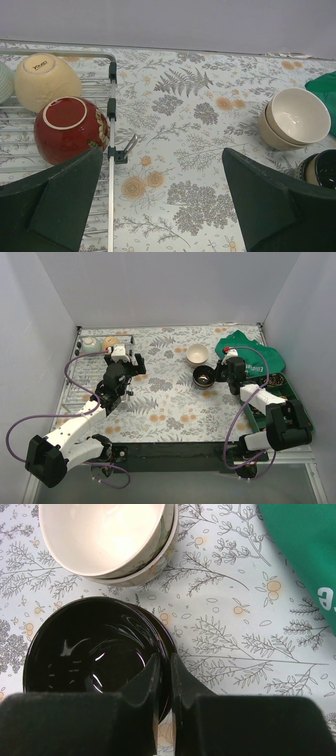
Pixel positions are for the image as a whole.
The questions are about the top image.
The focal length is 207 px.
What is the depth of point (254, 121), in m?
0.48
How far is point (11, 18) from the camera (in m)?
0.47
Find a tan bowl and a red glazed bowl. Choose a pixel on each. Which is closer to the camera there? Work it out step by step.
Tan bowl: pixel (45, 79), depth: about 32.2 cm
Red glazed bowl: pixel (65, 128), depth: about 27.6 cm
Compare the depths: 27.6 < 32.2
Answer: red glazed bowl
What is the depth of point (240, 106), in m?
0.49
